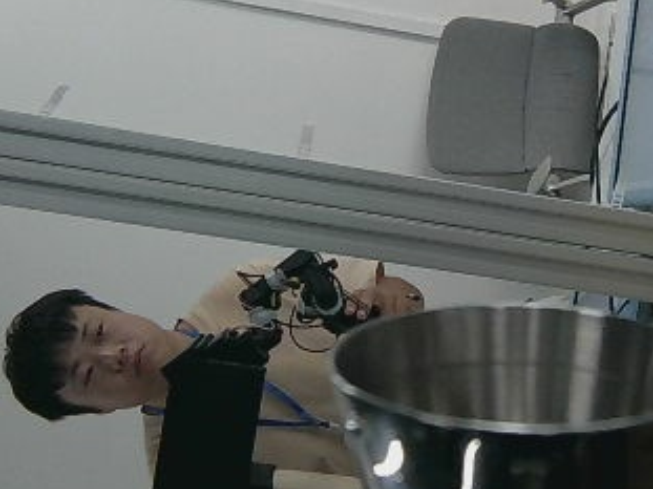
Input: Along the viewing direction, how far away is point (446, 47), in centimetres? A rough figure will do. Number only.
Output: 253
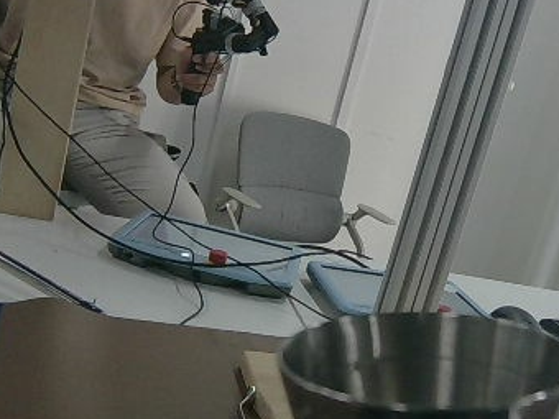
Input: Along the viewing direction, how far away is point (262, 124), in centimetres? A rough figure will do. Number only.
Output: 257
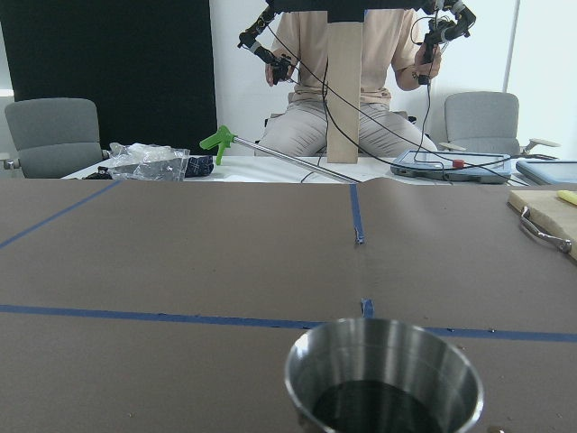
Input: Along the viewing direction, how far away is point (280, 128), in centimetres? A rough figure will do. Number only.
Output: 153
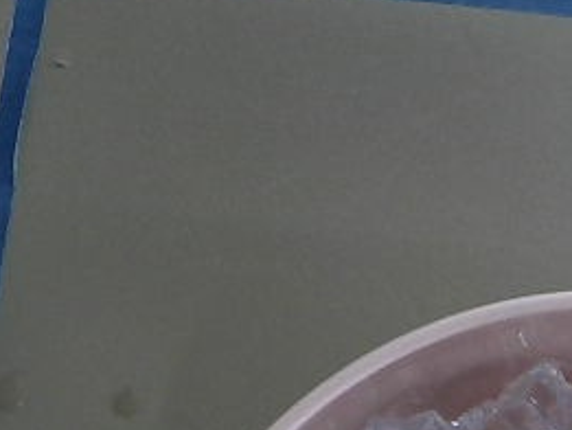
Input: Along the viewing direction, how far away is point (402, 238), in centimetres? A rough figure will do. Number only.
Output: 31
